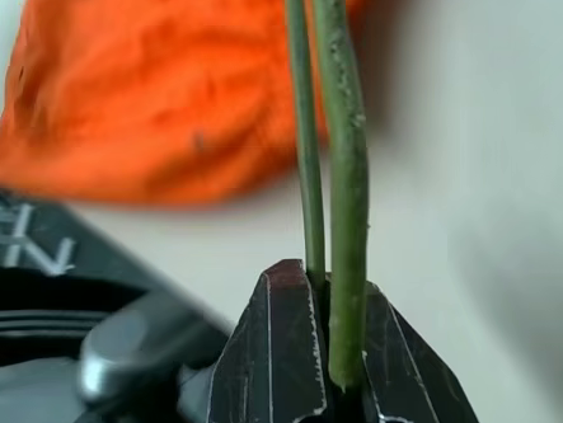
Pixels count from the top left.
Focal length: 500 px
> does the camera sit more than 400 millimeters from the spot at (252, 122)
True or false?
false
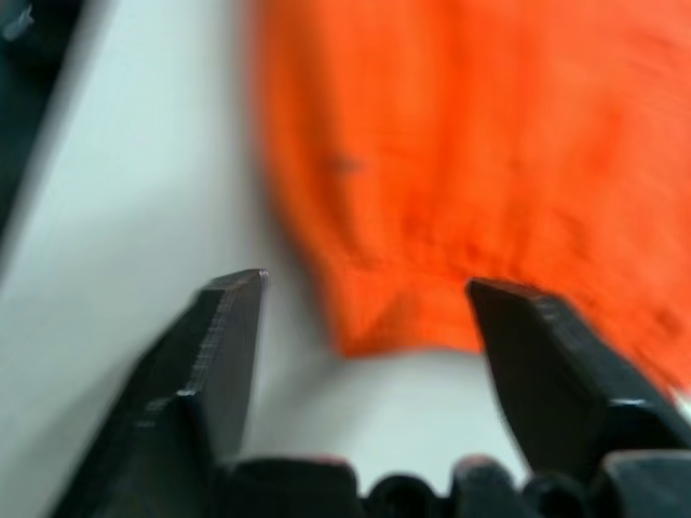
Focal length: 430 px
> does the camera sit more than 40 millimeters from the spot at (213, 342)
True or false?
true
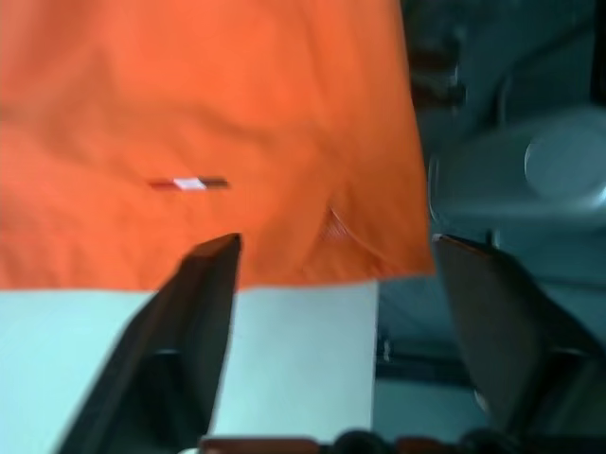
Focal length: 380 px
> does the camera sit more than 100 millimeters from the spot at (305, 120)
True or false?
true
